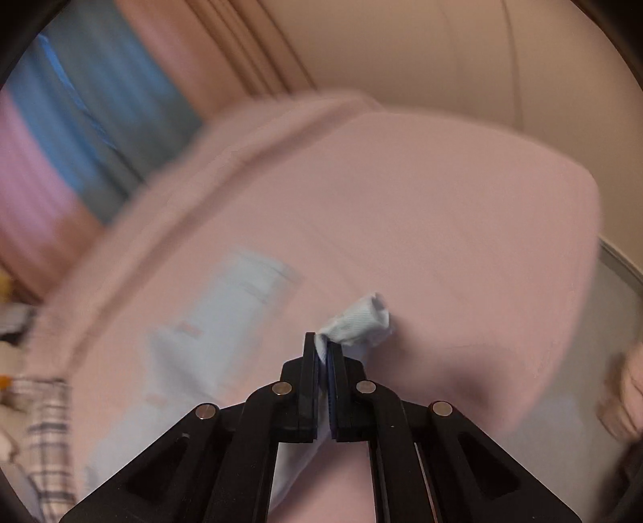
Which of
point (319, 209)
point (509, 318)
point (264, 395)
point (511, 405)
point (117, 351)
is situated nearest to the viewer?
point (264, 395)

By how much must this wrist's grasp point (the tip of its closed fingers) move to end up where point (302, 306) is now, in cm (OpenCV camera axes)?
(-1.7, -0.6, 9.2)

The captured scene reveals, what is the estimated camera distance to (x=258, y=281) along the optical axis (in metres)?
0.273

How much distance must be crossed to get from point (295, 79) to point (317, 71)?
213mm

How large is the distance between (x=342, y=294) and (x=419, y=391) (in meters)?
0.102

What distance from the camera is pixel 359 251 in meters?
0.229

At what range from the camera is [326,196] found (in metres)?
0.318

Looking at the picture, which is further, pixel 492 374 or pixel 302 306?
pixel 302 306

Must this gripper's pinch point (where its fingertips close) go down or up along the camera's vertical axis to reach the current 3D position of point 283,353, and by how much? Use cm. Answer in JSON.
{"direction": "down", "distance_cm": 3.1}

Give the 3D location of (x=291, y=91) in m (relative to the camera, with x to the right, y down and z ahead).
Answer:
(-0.163, -1.028, 1.132)

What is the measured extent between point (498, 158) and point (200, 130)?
1.323 m

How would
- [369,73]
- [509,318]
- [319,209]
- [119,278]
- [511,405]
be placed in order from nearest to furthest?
[511,405], [509,318], [319,209], [119,278], [369,73]

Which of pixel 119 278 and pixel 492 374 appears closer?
pixel 492 374

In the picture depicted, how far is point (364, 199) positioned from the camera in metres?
0.275

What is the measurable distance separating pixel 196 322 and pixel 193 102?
1.258 meters

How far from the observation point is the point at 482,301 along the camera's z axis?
14.7cm

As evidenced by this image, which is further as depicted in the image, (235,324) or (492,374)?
(235,324)

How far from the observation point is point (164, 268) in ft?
1.507

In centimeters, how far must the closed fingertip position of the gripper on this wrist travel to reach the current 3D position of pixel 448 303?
9.7

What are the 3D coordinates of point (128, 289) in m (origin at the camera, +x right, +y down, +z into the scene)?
(-0.505, 0.046, 0.513)

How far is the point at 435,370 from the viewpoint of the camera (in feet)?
0.451

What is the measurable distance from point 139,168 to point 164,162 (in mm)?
143

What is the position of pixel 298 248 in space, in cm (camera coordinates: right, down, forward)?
(-2.4, -2.6, 27.6)

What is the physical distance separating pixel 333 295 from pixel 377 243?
0.064 metres

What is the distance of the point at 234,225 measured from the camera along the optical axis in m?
0.399

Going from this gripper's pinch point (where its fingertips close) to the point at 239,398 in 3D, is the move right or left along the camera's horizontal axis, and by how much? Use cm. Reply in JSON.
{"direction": "left", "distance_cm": 7.1}

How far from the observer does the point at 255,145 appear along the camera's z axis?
0.528 metres
